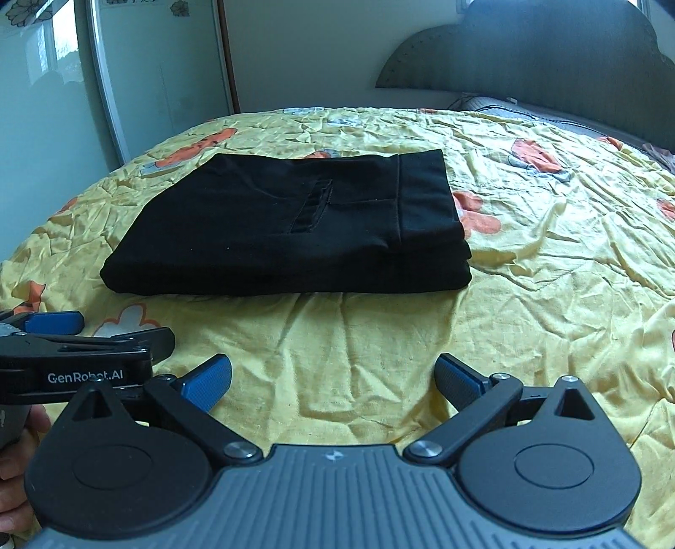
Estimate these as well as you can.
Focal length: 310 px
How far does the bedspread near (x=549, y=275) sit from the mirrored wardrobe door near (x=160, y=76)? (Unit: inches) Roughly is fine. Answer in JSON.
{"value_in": 62}
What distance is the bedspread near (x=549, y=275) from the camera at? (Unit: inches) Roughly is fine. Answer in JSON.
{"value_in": 7}
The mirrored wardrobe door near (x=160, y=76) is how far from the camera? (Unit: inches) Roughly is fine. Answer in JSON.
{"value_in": 40}
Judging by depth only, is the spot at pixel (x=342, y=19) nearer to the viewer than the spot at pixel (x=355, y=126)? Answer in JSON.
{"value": false}
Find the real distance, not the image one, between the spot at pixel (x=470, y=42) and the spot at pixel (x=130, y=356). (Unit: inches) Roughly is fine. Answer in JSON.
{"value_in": 57}
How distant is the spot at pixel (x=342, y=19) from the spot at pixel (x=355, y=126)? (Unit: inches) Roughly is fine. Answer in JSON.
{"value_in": 41}
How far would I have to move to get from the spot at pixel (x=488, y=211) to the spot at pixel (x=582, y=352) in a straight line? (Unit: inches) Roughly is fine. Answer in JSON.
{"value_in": 6}
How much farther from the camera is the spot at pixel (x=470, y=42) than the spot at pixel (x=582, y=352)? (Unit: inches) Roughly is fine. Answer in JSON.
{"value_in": 31}
